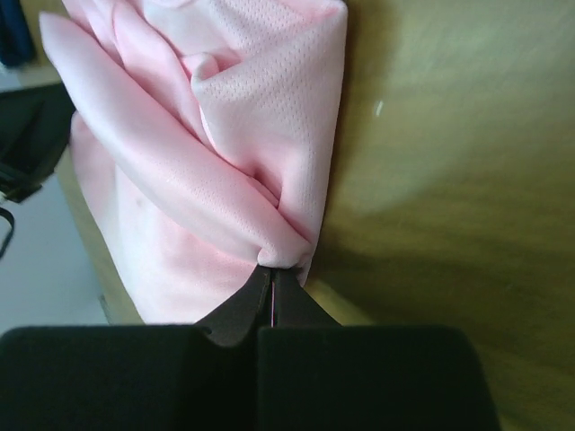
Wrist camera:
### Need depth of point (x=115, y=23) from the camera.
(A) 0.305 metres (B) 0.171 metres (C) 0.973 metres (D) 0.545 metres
B

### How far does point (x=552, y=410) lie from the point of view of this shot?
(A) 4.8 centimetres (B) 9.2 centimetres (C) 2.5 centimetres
B

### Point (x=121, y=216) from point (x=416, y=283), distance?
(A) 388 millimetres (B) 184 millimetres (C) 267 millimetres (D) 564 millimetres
B

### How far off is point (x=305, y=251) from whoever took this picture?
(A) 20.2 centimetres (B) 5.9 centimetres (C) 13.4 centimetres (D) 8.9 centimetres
C

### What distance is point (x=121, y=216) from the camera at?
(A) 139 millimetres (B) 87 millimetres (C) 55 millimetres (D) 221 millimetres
D

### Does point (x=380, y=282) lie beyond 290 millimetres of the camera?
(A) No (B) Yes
A

